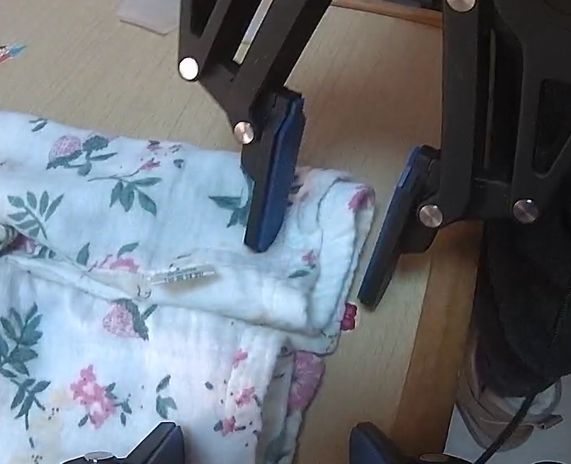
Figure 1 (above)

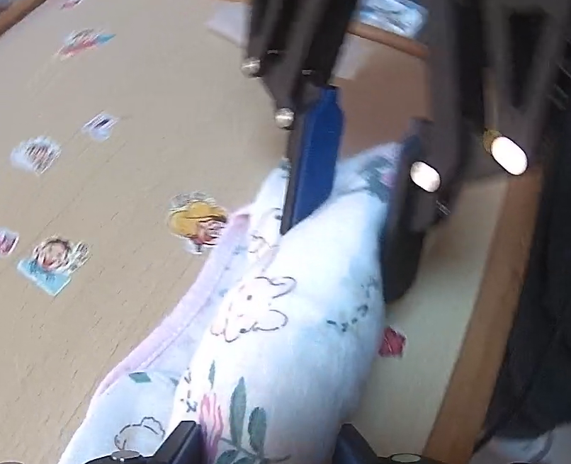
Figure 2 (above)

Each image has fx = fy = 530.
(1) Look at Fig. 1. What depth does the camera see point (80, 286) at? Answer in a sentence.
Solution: Its depth is about 17.4cm.
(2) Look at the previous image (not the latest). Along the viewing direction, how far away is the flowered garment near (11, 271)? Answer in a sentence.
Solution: The camera is 17.2cm from the flowered garment near (11, 271).
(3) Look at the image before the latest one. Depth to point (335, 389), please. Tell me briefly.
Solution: 17.0cm from the camera.
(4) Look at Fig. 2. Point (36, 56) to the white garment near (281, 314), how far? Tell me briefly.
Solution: Straight line: 33.4cm.
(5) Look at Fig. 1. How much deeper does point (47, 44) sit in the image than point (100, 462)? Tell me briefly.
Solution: Looks like 20.0cm.
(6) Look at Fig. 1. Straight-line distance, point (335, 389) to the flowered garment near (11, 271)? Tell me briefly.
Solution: 12.1cm or so.
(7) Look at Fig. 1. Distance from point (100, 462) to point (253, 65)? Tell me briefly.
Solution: Roughly 10.9cm in a straight line.
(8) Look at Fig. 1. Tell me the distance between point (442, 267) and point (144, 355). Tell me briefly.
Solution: Around 11.2cm, point to point.
